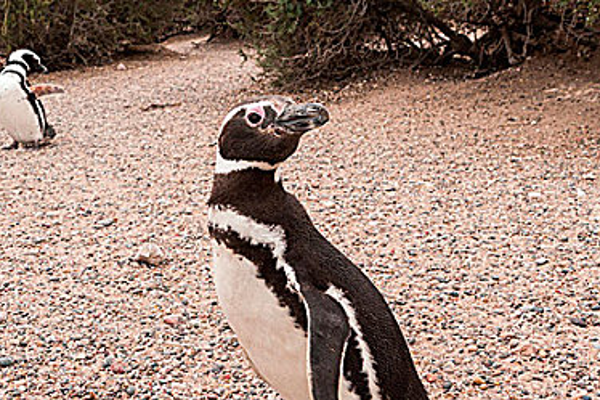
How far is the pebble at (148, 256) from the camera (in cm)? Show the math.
Opposite edges: (132, 258), (167, 258)
Real size ≈ 19.9 cm
Size in pixels = 167 − 132 = 35 px
Focal length ≈ 760 px
Distance = focal length × real size / size in pixels = 760 × 19.9 / 35 = 432.1 cm
